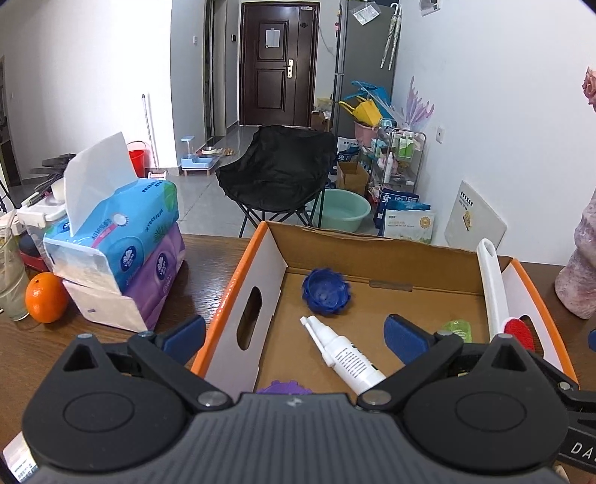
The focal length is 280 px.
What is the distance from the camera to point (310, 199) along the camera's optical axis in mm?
1273

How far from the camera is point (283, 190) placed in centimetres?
135.9

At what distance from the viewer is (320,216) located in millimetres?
1623

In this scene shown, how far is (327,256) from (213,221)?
1652 millimetres

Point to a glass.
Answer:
(9,282)

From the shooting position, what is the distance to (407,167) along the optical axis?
1656 mm

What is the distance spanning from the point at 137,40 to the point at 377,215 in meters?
2.48

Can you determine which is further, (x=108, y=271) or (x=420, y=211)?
(x=420, y=211)

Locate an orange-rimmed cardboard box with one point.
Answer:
(237,282)

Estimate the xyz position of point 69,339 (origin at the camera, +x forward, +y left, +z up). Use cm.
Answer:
(22.5, 25.9, -11.0)

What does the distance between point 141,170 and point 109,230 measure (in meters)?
2.50

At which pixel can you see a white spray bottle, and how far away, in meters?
(342, 353), 0.222 meters

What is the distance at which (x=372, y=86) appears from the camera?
206.1 centimetres

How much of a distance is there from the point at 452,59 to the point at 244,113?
11.743ft

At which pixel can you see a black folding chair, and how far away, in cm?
[274, 171], 148.7 cm

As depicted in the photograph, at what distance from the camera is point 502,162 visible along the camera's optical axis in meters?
0.86

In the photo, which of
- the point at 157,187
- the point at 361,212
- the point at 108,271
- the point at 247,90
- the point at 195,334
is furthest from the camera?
the point at 247,90

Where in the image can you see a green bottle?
(456,329)

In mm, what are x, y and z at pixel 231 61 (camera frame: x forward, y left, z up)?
(3341, 946, 2602)

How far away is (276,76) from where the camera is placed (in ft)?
12.29

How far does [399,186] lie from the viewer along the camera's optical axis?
1775 millimetres

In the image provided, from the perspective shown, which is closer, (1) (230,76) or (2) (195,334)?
(2) (195,334)

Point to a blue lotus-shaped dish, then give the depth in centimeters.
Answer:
[326,293], 29.8 centimeters
